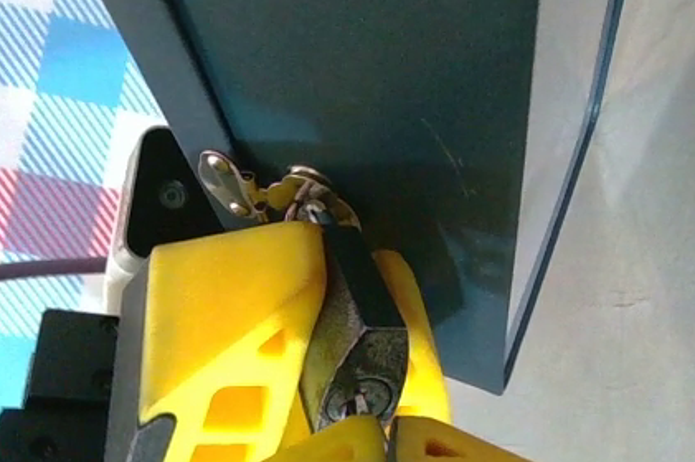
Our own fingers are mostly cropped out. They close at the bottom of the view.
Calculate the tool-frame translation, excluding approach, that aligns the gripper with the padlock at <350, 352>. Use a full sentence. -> Lining the jaws up with the padlock at <350, 352> requires a translation of 0.6 centimetres left and 1.1 centimetres up.
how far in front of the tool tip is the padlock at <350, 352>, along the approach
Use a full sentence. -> Ignoring sideways offset, the padlock at <350, 352> is ahead of the fingertips along the gripper's axis by 0.9 centimetres.
